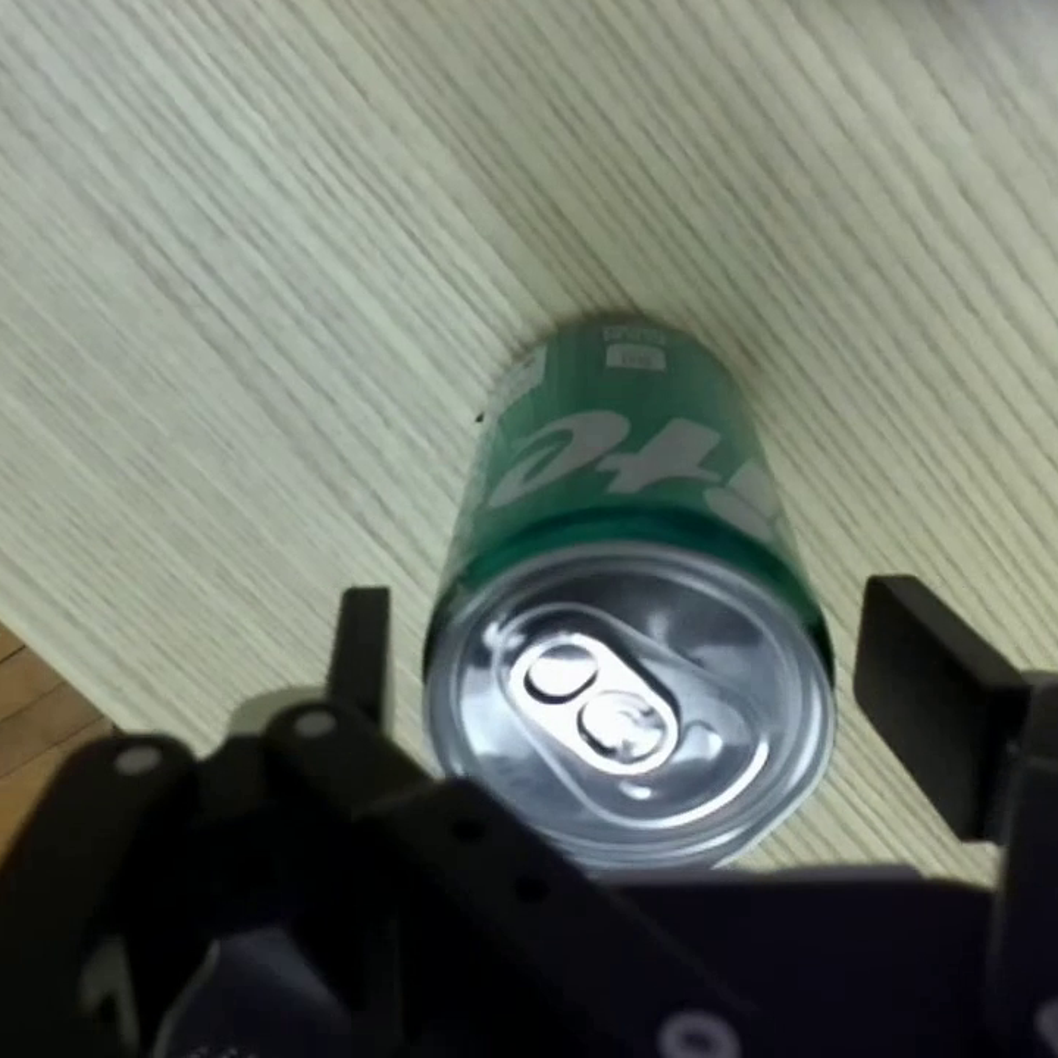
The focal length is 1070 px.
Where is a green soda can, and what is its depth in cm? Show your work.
Position in the image: (628, 663)
Edge pixels: (434, 609), (806, 581)
Span in pixels = sqrt((806 - 434)**2 + (609 - 581)**2) = 373 px
Real span ~ 4.9 cm
Distance from the camera = focal length * real span / span in pixels = 1070 * 4.9 / 373 = 14.1 cm
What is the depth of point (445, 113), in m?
0.21
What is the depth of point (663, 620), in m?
0.14
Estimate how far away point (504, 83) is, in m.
0.21
